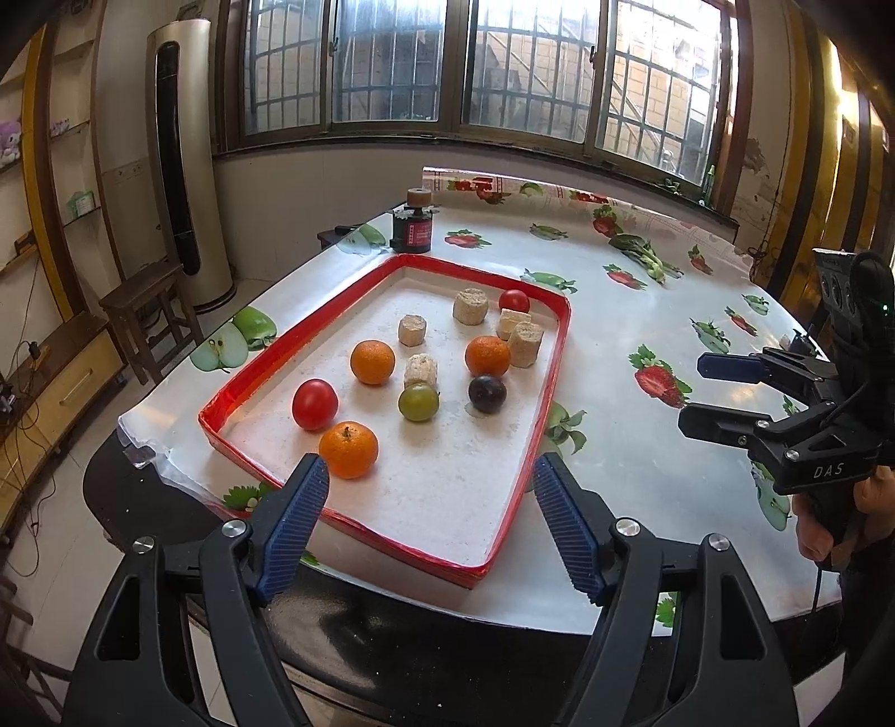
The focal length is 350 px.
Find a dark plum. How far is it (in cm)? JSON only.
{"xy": [486, 393], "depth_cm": 23.9}
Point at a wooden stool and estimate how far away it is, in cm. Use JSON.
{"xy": [142, 285], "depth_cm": 104.4}
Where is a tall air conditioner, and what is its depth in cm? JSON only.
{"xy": [179, 168], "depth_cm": 115.8}
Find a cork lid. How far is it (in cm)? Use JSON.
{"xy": [419, 197], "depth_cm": 43.1}
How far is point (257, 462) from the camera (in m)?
0.202
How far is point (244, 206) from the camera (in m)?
1.633
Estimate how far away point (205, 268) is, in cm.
158.9
